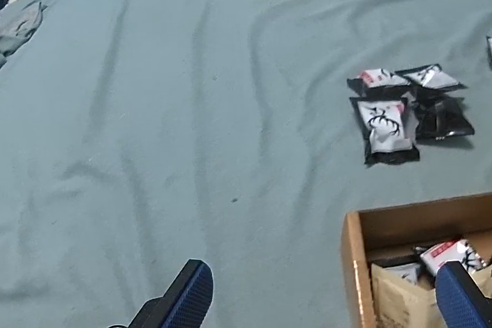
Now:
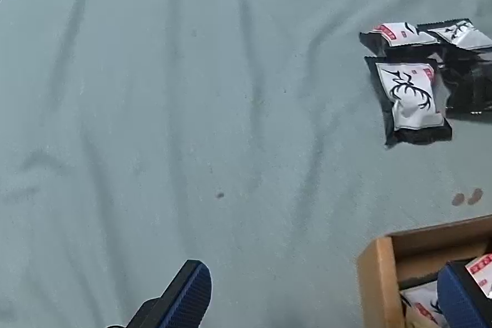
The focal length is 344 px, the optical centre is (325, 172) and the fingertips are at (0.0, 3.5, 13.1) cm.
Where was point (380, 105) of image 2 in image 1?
[361, 134]
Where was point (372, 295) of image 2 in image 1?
[348, 266]
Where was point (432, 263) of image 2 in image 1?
[404, 254]
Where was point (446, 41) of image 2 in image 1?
[416, 82]
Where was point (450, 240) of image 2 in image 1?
[416, 229]
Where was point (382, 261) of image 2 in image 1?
[352, 233]
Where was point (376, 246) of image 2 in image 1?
[347, 221]
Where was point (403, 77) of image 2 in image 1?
[379, 111]
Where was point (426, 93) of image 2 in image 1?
[396, 123]
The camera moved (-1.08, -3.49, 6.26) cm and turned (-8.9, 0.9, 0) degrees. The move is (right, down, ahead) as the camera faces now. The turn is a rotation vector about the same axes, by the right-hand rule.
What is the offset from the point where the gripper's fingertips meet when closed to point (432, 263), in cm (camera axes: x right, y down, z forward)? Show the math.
Same point in image 1: (404, 254)
Lens distortion: small
Without the rotation = (404, 254) rotated by (8.9, -0.9, 0) degrees = (396, 199)
Shift in y = 199 − 263 = -64 px
Pixels from centre = 199 − 172 = 27 px
Depth = (focal length × move down − pixels from centre × move ahead) ÷ shift = (344 × (-3.49) − 27 × 6.26) ÷ (-64) = (-1200.56 − 169.02) ÷ (-64) = -1369.58 ÷ (-64) = 21.4 cm
Right of the camera ≈ 7.1 cm
Down from the camera ≈ 6.0 cm
From the fingertips = (right, down, depth) − fingertips = (7.1, 6.0, 21.4) − (0.0, 3.5, 13.1) = (7.1, 2.5, 8.3) cm
Between the fingers? no
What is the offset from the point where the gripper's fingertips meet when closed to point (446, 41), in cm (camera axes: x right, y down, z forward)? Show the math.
Same point in image 1: (416, 82)
Lens distortion: too large to triangulate
Estimated depth ≈ 24.9 cm
Right of the camera ≈ 9.7 cm
Down from the camera ≈ -10.5 cm
From the fingertips = (right, down, depth) − fingertips = (9.7, -10.5, 24.9) − (0.0, 3.5, 13.1) = (9.7, -14.0, 11.8) cm
Between the fingers? no
